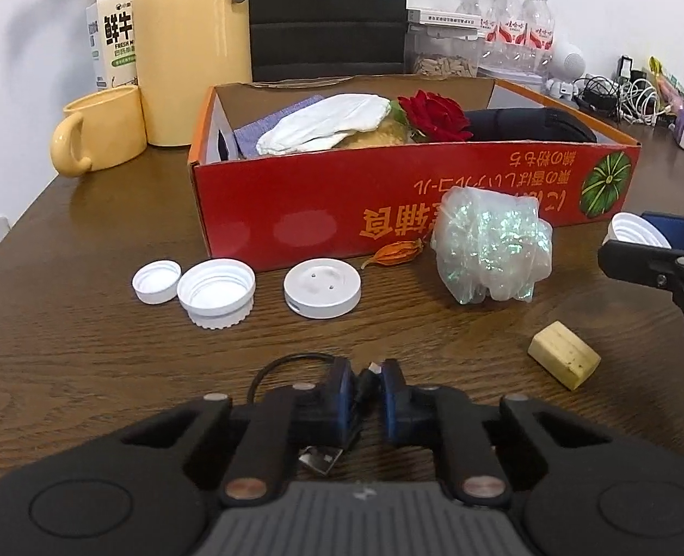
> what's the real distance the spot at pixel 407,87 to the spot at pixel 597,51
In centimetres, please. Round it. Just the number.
61
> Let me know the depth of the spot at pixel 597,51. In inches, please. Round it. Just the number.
26
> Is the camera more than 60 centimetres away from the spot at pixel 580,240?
no
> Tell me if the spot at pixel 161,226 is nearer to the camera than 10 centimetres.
no
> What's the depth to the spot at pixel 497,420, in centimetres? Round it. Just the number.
9
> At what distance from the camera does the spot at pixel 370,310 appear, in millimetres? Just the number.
208
